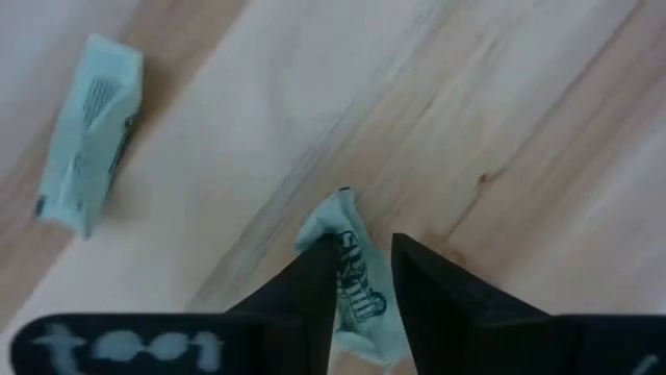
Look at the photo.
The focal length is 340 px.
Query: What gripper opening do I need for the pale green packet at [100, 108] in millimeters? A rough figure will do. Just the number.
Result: 21
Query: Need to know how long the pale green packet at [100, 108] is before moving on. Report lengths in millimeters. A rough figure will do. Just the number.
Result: 60
